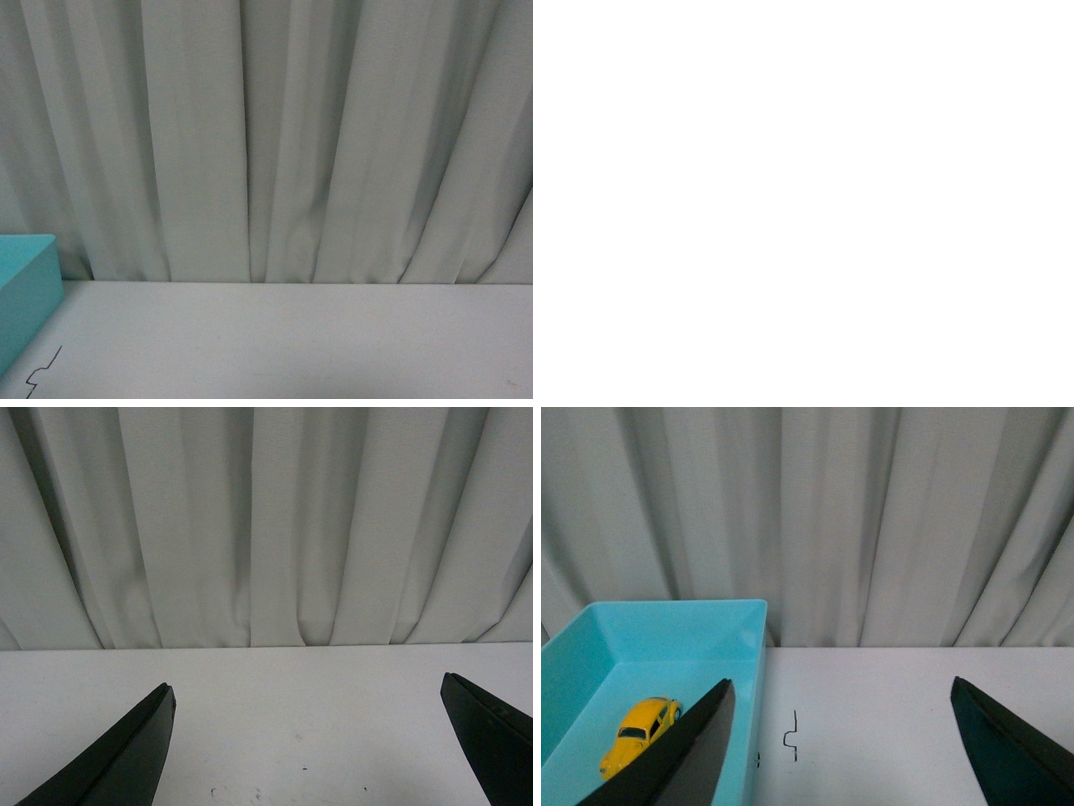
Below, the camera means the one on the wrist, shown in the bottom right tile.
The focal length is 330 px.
the yellow beetle toy at (637, 735) offset from gripper (L/R) (inches; count left as positive): +7.2
Cam-frame gripper up/down to face the yellow beetle toy at (637, 735): down
